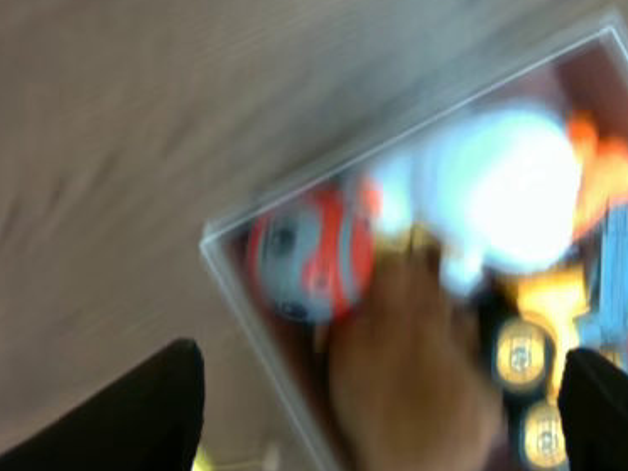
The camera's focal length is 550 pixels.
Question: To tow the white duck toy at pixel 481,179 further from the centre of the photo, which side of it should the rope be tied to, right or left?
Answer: right

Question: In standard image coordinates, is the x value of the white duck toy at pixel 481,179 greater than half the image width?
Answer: yes

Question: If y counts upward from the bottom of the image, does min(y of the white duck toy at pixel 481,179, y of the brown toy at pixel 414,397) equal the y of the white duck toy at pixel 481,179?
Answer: no

